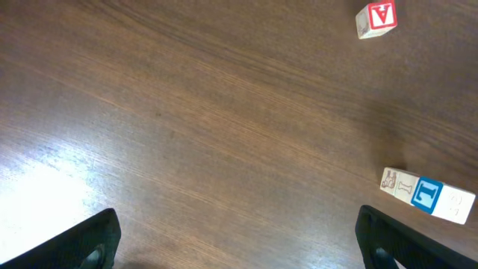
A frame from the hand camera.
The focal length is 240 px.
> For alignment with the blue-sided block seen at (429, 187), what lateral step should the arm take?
right: 0.184 metres
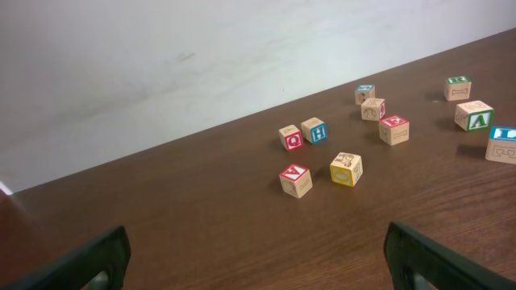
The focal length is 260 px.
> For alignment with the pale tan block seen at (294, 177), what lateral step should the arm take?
right: 0.047 metres
